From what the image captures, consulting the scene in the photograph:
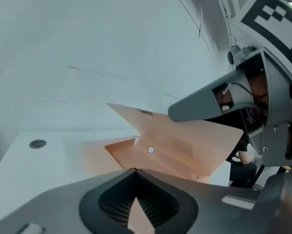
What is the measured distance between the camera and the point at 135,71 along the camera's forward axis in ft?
1.922

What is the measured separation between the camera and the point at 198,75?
4.196 feet

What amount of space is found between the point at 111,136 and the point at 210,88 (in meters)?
0.500

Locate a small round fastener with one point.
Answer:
[151, 149]

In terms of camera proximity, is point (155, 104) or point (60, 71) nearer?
point (60, 71)

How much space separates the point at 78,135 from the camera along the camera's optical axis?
39.4cm

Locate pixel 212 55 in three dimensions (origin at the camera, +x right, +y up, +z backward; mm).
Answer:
(1380, 1247, -1640)

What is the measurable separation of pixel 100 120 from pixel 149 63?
0.503 metres

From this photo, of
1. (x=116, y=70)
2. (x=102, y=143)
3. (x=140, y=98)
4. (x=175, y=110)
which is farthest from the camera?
(x=140, y=98)

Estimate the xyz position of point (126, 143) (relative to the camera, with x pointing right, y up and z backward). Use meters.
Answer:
(-0.079, -0.109, -0.383)

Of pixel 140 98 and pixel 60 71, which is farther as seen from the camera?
pixel 140 98

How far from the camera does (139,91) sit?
2.139ft

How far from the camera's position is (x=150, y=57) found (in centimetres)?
63.6

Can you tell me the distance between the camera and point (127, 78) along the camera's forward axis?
563 mm

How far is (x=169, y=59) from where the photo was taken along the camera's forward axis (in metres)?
0.778

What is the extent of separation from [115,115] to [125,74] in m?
0.253

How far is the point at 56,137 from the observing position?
1.026ft

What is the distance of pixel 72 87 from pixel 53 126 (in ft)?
0.695
